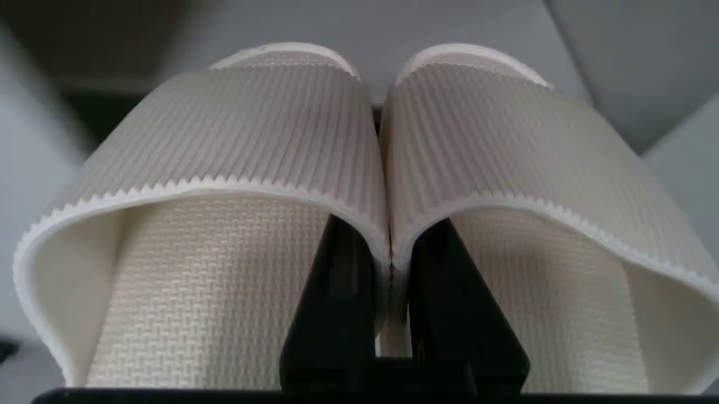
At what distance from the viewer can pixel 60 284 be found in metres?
0.136

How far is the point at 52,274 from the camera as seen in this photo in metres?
0.131
